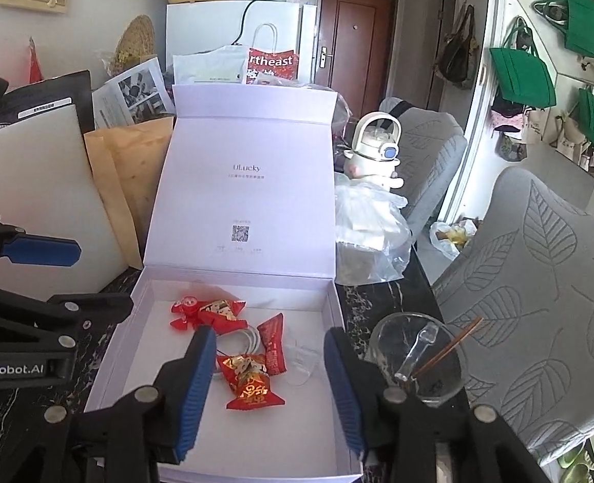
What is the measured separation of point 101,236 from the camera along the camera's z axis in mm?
360

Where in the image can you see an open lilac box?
(117, 373)

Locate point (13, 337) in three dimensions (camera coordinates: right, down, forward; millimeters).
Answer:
(-101, 34, 75)

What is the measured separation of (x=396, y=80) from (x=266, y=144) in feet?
11.990

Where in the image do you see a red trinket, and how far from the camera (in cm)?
(184, 309), 33.1 cm

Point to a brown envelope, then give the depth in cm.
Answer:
(127, 173), 37.2 cm

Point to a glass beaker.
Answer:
[420, 358]

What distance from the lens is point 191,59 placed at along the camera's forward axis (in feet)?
1.963

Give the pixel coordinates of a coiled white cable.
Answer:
(249,336)

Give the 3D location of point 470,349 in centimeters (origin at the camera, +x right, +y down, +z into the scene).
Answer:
(28.3, 17.0, 43.3)

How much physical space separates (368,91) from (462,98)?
2126 millimetres

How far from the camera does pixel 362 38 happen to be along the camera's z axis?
325.7 centimetres

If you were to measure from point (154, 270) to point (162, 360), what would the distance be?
10.6cm

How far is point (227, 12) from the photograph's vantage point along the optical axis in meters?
0.818

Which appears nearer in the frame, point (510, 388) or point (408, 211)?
point (510, 388)

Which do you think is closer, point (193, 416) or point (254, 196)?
point (193, 416)

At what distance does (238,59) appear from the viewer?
2.187 feet

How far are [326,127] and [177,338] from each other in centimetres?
34.2

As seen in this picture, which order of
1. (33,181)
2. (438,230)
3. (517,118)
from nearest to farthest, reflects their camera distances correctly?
1. (33,181)
2. (517,118)
3. (438,230)

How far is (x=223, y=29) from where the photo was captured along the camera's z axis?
84.9 centimetres

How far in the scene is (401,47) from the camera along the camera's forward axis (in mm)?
3082

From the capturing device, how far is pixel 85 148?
326 millimetres
